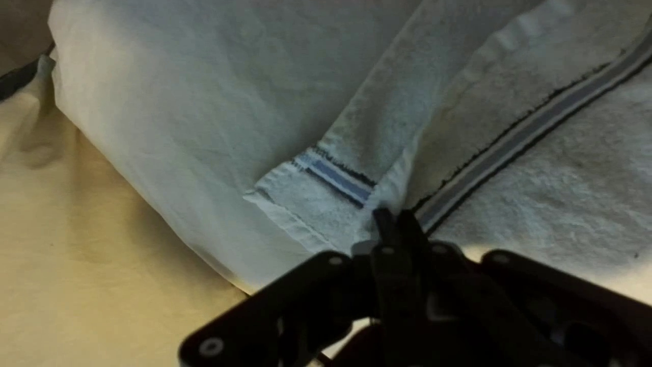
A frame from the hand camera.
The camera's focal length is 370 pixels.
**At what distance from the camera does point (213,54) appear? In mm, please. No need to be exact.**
157 mm

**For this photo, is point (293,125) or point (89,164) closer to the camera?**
Point (293,125)

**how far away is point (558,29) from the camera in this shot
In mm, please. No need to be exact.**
130 mm

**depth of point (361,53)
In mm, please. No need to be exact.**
142 mm

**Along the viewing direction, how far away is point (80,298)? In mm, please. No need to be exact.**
222 mm

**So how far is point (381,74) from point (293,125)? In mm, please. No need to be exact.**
42 mm

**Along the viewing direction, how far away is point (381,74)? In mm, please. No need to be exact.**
141 mm

